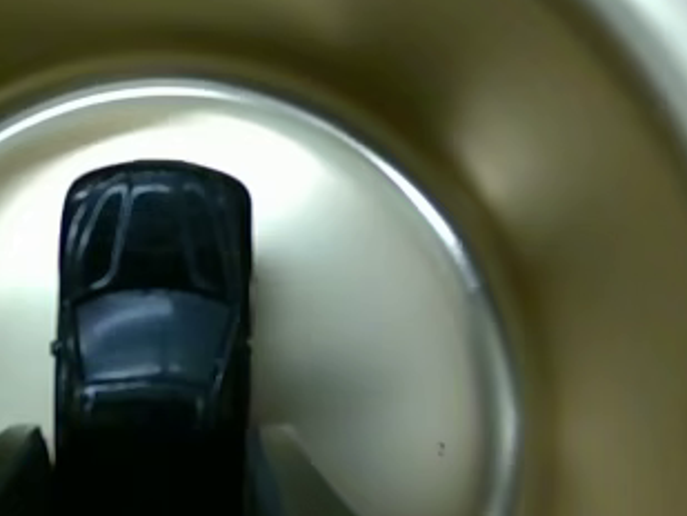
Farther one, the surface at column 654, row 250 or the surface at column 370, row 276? surface at column 370, row 276
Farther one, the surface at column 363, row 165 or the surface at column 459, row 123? surface at column 363, row 165
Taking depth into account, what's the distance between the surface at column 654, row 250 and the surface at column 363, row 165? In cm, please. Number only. 6.2
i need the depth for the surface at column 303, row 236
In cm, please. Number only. 15.2
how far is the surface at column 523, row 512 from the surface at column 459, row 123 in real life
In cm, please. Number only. 6.3
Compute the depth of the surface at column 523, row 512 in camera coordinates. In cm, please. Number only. 14.3
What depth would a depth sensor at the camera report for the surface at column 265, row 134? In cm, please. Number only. 15.4
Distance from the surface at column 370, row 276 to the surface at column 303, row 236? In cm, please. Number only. 1.4
